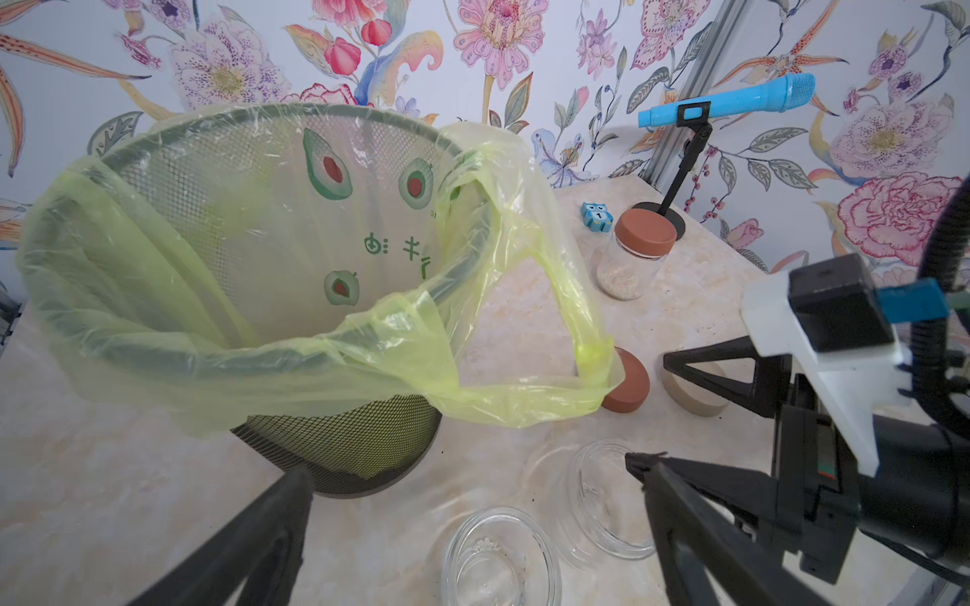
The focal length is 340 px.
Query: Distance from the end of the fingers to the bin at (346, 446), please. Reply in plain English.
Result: My estimate: 195 millimetres.
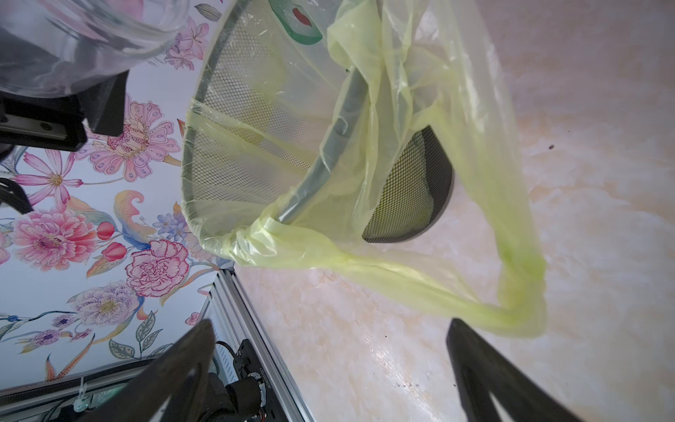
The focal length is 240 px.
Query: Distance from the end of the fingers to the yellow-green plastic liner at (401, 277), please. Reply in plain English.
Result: My estimate: 56 millimetres.
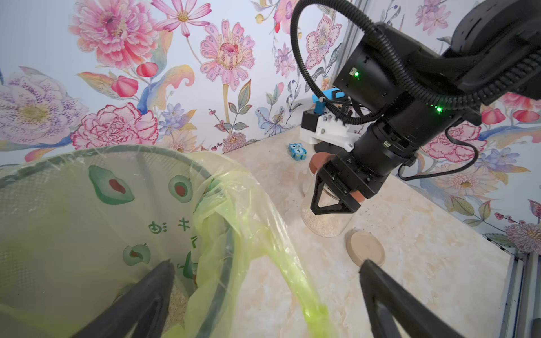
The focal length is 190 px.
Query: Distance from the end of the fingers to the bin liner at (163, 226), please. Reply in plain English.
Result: My estimate: 223 millimetres.
